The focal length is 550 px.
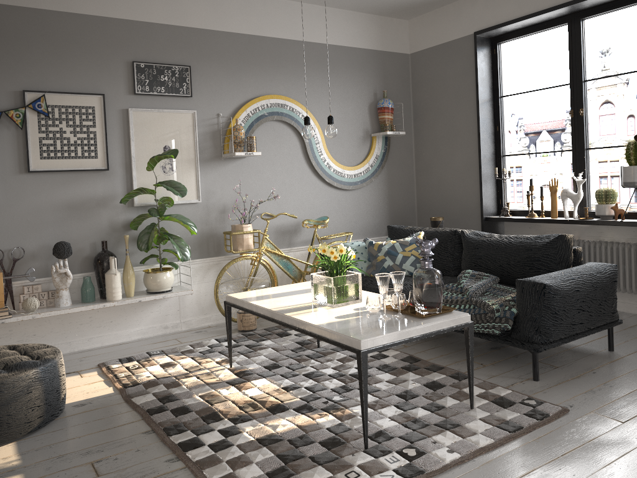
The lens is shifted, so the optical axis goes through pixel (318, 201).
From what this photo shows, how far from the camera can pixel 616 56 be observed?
34705mm

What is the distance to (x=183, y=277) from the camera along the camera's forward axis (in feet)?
15.6

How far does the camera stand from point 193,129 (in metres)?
4.80

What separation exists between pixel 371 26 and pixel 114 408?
450cm

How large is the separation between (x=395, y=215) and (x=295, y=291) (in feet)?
9.03

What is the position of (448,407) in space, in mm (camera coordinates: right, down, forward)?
(672, 1070, 2852)

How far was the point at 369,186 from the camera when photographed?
591 centimetres

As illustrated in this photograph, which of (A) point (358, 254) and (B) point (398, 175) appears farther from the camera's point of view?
(B) point (398, 175)

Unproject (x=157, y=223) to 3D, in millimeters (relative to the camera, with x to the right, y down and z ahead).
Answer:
(-1361, 189, 4641)

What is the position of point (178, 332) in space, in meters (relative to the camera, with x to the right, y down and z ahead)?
(-1.19, 1.11, 4.67)

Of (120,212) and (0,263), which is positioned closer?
(0,263)

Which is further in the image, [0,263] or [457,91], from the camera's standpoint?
[457,91]

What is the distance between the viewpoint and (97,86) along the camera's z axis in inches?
172

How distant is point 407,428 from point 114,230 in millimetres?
2882

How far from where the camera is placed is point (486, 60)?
5.49 m

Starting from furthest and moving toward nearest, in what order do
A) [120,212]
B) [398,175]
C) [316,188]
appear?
[398,175], [316,188], [120,212]

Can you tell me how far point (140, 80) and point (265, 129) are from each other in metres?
1.22

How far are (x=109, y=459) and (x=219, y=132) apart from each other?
3037mm

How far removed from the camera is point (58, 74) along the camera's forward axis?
13.8 ft

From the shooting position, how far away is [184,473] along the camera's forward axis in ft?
7.70

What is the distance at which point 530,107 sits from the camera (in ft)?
131

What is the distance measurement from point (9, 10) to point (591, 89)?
1511 inches

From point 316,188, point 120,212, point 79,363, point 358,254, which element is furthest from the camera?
point 316,188
